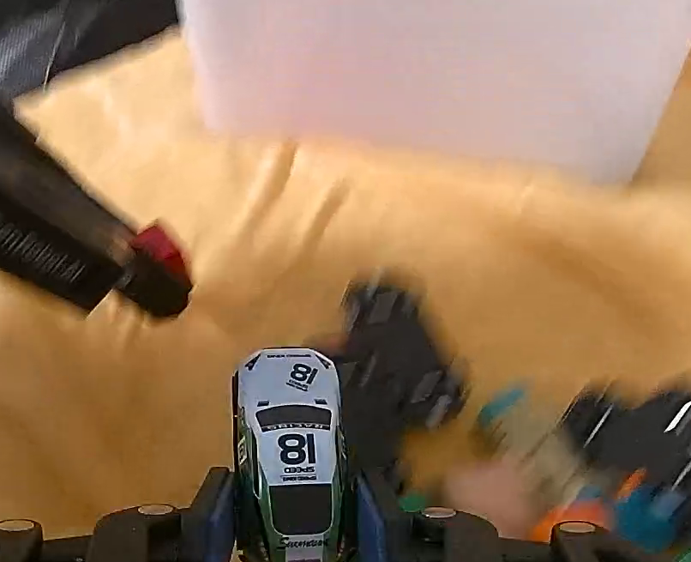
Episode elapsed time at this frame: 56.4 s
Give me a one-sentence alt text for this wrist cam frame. A toy race car sits between the gripper's fingers above a cloth with blurry toys and a large pale container behind.
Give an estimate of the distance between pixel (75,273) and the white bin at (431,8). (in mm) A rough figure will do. About 194 millimetres
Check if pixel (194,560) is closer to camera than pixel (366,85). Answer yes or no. Yes
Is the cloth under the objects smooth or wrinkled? wrinkled in places
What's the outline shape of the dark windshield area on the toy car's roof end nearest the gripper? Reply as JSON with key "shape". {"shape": "roughly rectangular"}
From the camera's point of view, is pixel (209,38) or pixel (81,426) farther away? Pixel (209,38)
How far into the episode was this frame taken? 56.4 s
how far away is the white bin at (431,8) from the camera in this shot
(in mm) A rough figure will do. About 256 millimetres
